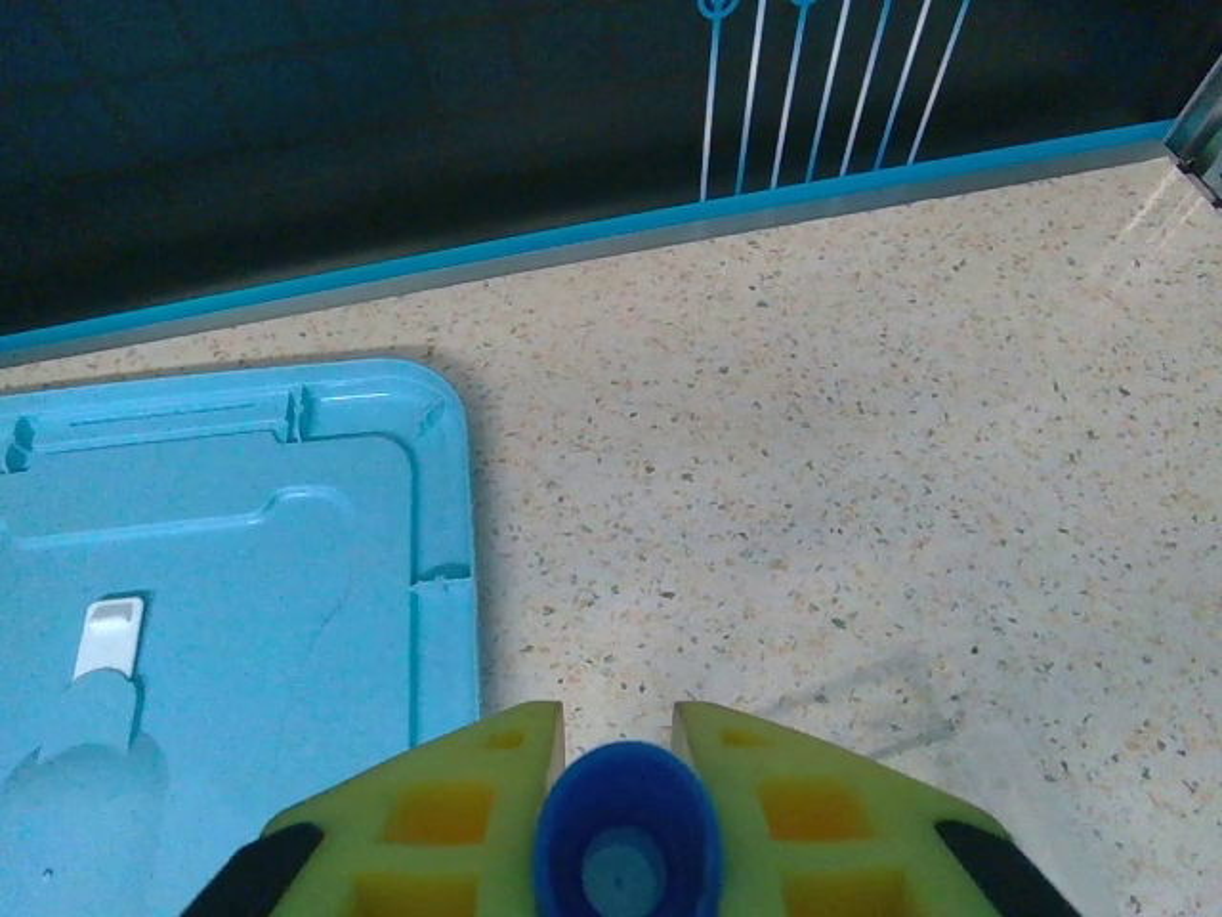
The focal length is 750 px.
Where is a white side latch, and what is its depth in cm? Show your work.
Location: (111, 619)
Opposite edges: (83, 632), (137, 642)
Span in the image = sqrt((137 - 83)^2 + (642 - 632)^2) = 55 px
Actual span ≈ 1.9 cm
Distance from the camera = focal length * actual span / span in the image = 750 * 1.9 / 55 = 25.9 cm
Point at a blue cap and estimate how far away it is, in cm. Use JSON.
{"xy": [625, 835], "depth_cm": 7.0}
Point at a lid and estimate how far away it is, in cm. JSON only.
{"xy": [239, 606], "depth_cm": 25.0}
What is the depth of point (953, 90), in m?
0.348
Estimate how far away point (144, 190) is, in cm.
29.9
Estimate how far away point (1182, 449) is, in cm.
27.8
